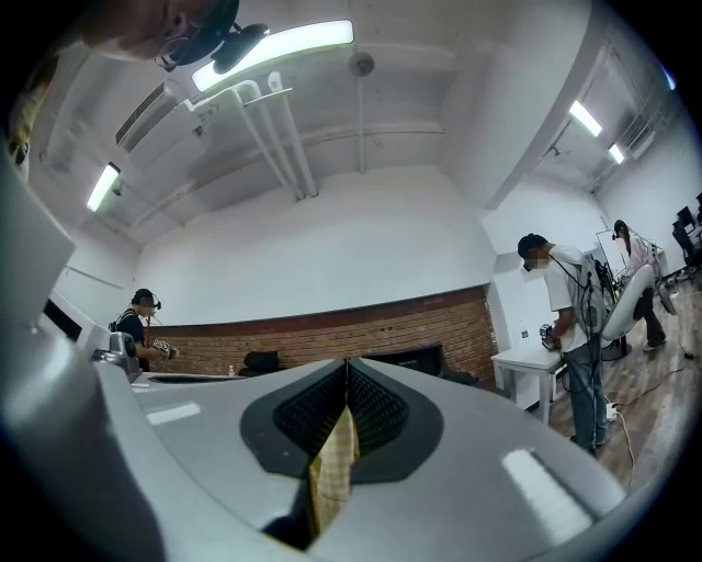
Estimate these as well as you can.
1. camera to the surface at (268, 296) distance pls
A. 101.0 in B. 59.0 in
B
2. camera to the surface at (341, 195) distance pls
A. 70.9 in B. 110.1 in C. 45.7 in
A
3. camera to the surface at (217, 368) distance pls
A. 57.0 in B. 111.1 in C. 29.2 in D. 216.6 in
A
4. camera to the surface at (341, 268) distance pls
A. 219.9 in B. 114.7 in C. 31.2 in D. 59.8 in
D
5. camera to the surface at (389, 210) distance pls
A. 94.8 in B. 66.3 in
B
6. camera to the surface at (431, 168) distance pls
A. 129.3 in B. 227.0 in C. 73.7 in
C
